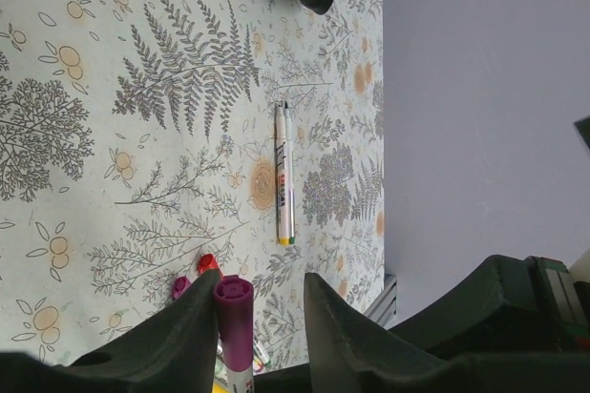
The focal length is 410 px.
The left/right displacement of the magenta cap at (x=233, y=289) relative to the tool tip is 9 mm left.
